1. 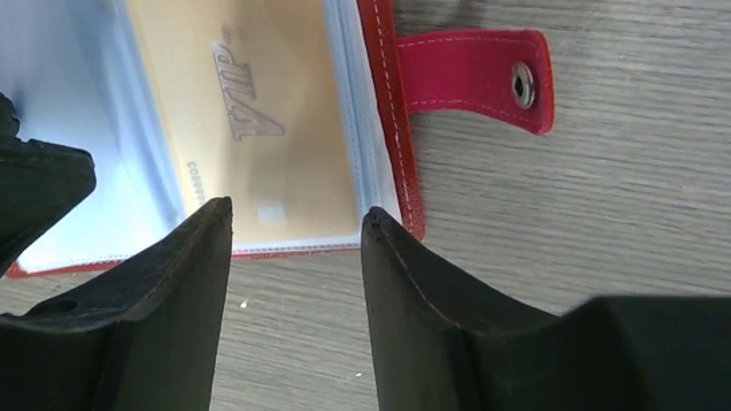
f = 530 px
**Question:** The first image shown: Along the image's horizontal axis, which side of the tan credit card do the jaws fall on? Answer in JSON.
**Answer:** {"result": "right"}

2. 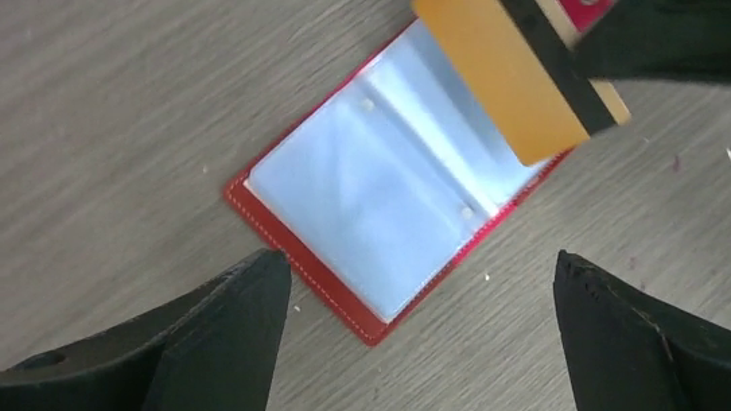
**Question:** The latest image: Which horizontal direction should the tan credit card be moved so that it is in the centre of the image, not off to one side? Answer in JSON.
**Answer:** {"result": "left"}

